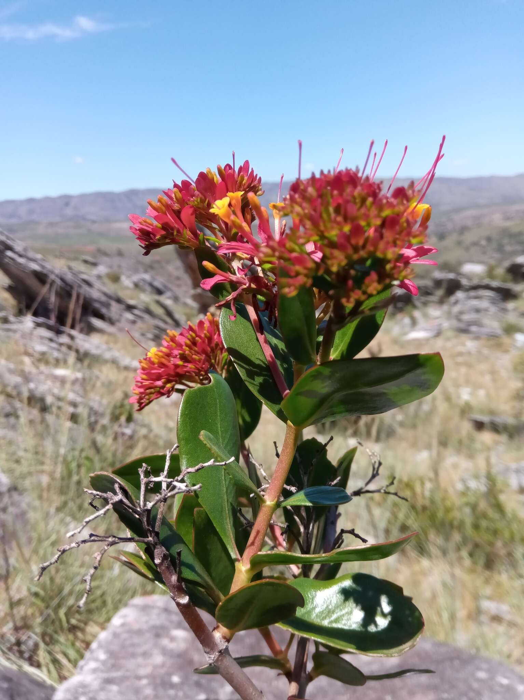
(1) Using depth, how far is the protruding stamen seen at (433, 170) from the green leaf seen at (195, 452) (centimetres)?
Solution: 15.3 cm
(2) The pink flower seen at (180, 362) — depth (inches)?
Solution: 12.6 in
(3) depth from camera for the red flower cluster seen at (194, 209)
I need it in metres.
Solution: 0.276 m
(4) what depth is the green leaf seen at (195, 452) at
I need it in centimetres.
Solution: 27.8 cm
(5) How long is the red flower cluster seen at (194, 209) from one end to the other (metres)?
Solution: 0.058 m
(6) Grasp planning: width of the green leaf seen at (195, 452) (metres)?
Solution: 0.025 m
